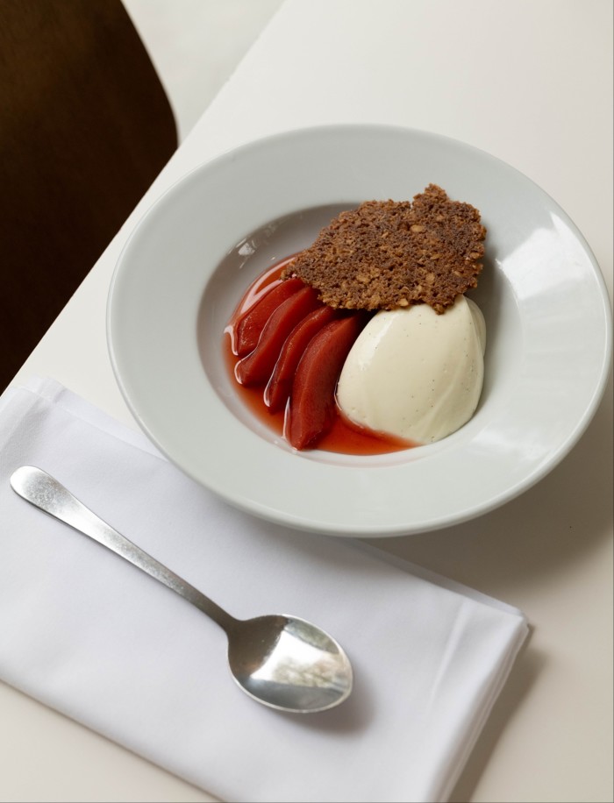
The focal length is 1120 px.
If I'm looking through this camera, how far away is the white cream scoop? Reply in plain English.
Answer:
The distance from the camera to the white cream scoop is 52.7 centimetres.
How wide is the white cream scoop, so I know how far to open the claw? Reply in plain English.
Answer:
The physical width of the white cream scoop comes out to 6.6 centimetres.
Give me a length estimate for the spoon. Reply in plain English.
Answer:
The longest side of the spoon is approximately 16.5 centimetres.
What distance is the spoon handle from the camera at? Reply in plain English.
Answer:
The depth at the spoon handle is 48.8 centimetres.
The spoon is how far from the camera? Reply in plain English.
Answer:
By my estimate, the spoon is 46.5 centimetres from the camera.
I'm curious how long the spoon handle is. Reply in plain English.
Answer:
The true length of the spoon handle, not its pixel size, is 11.7 centimetres.
